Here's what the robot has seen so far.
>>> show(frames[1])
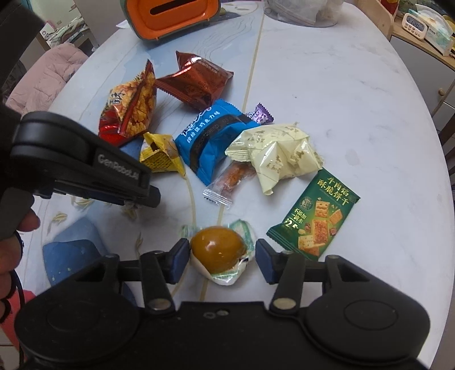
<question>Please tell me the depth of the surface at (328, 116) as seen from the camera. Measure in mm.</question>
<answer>About 225 mm.</answer>
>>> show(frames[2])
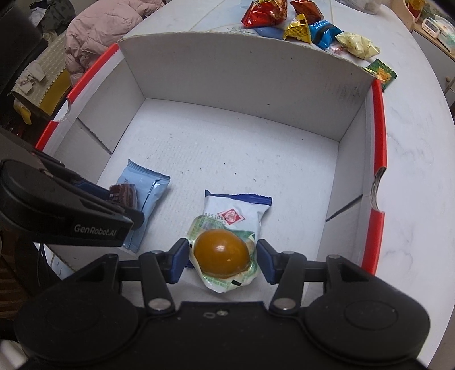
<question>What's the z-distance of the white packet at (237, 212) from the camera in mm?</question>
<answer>About 189 mm.</answer>
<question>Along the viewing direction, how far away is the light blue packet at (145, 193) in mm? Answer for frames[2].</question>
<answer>About 203 mm.</answer>
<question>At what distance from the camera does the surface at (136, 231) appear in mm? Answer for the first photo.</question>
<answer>About 207 mm.</answer>
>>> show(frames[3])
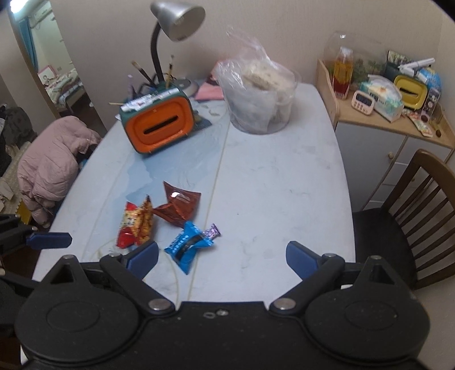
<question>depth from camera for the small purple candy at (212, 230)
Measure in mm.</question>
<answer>About 418 mm.</answer>
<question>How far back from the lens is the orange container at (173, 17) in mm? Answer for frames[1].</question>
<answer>About 306 mm.</answer>
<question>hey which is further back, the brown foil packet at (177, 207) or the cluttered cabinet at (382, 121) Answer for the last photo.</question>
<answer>The cluttered cabinet.</answer>
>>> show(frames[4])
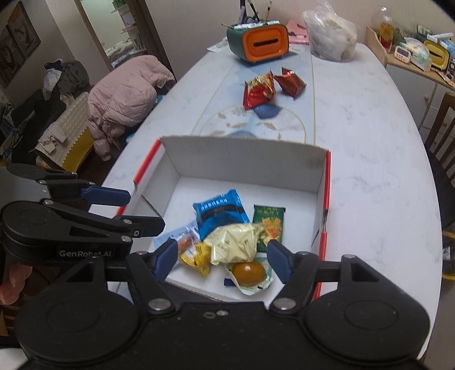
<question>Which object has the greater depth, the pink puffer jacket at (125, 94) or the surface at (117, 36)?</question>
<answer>The surface at (117, 36).</answer>
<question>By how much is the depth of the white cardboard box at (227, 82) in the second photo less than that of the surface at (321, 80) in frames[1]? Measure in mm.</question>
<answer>41 mm.</answer>
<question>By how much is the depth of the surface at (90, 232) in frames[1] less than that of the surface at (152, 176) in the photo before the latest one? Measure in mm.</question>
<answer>320 mm.</answer>
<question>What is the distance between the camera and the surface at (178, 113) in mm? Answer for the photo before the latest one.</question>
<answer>About 530 mm.</answer>
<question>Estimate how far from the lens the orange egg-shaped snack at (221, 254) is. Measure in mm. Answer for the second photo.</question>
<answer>About 136 mm.</answer>
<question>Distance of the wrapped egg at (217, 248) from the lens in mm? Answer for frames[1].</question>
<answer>About 137 mm.</answer>
